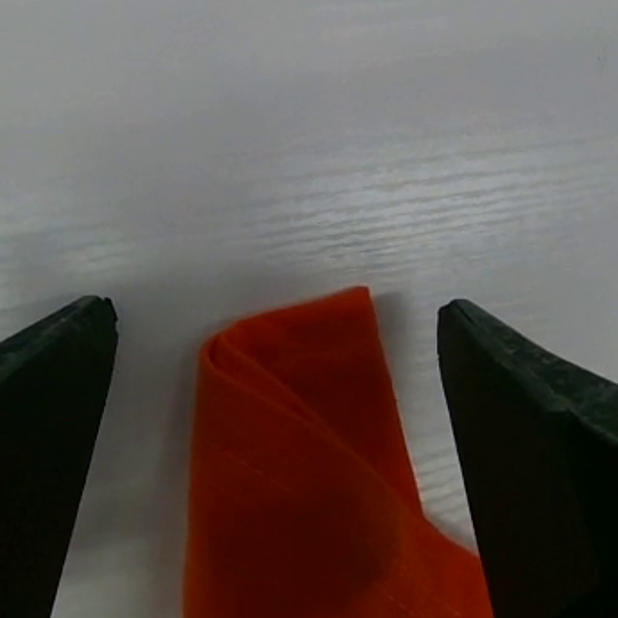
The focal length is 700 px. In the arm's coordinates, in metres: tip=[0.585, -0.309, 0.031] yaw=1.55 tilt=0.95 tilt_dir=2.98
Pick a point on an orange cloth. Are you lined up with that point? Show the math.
Orange cloth: at (317, 552)
Spot straight below the gripper: (269, 306)
Error right in the picture ≈ 0.008 m
Error up in the picture ≈ -0.048 m
Picture right, in the arm's axes = (cos(yaw), sin(yaw)) = (cos(1.55), sin(1.55)) = (0.021, 1.000)
Picture up, in the arm's axes = (-sin(yaw), cos(yaw)) = (-1.000, 0.021)
Move = error right × picture right + error up × picture up = 0.008 × (0.021, 1.000) + (-0.048) × (-1.000, 0.021) = (0.048, 0.007) m
Goal = tip + move = (0.585, -0.309) + (0.048, 0.007) = (0.633, -0.302) m
Distance to move = √(0.048² + 0.007²) = 0.049 m
Lined up (within 0.02 m)? 0.049 ≥ 0.02, so no
